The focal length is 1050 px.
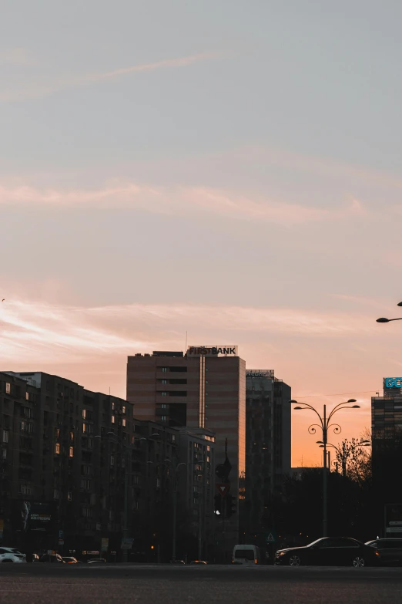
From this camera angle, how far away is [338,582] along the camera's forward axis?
20.3 m

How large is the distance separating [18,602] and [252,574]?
48.6ft

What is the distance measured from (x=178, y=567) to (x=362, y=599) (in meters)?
21.1

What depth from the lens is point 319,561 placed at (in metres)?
45.2

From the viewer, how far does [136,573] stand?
26078 mm

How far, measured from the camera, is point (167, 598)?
12.9 metres

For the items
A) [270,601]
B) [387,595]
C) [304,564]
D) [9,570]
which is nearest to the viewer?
[270,601]

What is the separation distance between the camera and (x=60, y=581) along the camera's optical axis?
1988 centimetres

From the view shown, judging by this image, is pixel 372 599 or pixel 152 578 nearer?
pixel 372 599

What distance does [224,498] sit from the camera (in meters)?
50.5

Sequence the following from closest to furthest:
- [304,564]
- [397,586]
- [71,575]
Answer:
1. [397,586]
2. [71,575]
3. [304,564]

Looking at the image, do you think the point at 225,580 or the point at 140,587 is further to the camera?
the point at 225,580

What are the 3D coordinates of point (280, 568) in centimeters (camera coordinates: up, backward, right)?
(-809, -3180, 242)

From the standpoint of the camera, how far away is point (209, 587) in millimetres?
16844

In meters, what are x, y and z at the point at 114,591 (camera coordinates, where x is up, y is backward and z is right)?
(-4.24, -15.36, -1.27)

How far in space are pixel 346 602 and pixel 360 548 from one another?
3371 cm

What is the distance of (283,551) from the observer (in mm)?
45344

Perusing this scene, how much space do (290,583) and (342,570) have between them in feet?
40.9

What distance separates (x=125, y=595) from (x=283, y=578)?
349 inches

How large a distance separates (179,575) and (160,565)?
1179 cm

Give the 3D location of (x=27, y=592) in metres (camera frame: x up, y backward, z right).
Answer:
(-4.14, -14.93, -2.48)

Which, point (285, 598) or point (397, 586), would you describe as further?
point (397, 586)

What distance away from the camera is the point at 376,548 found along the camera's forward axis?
157ft
